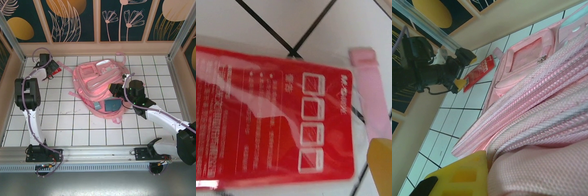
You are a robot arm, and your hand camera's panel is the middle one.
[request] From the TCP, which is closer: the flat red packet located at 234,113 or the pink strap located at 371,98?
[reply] flat red packet
